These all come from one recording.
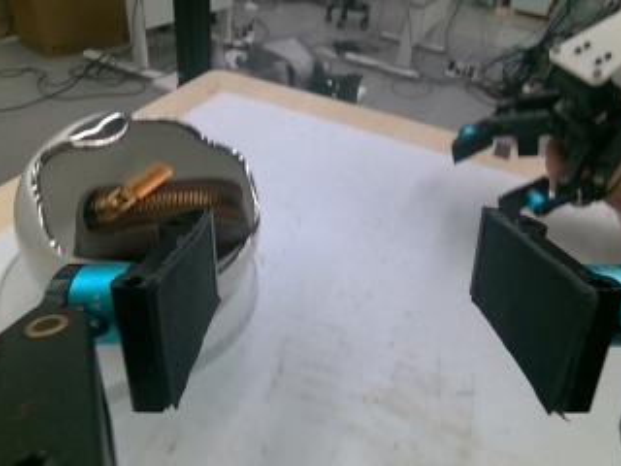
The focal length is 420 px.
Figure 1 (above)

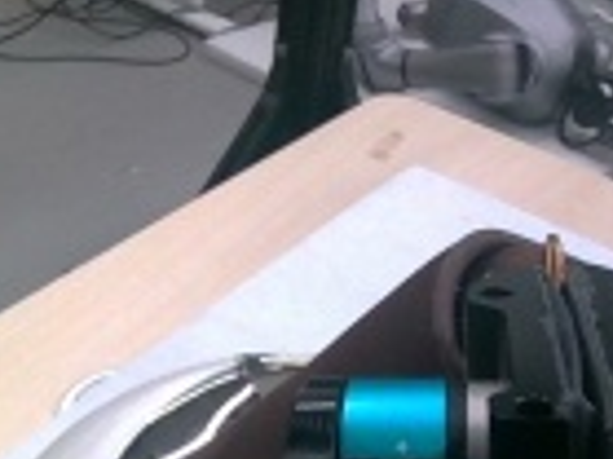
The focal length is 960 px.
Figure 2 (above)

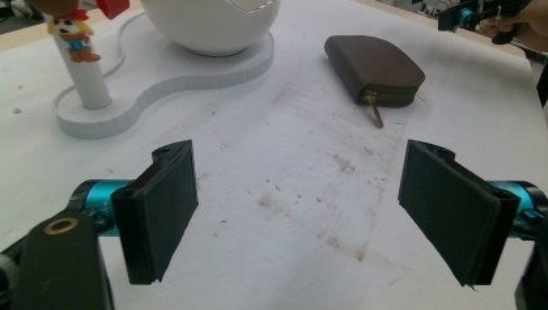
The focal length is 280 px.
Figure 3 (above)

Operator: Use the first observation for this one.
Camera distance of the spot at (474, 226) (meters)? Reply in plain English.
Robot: Roughly 0.41 m from the viewpoint.
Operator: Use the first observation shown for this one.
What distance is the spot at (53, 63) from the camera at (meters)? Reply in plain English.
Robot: 2.06 m.
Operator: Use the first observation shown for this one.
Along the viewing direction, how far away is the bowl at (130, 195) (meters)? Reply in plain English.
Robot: Roughly 0.20 m from the viewpoint.
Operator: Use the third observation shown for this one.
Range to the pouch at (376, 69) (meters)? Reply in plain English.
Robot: I'd estimate 0.29 m.
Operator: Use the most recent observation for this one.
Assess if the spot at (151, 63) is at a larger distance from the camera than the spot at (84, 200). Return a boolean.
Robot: true
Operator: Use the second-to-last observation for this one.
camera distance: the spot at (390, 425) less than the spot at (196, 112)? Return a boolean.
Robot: true
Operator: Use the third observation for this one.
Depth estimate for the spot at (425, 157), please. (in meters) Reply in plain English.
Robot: 0.09 m from the camera.
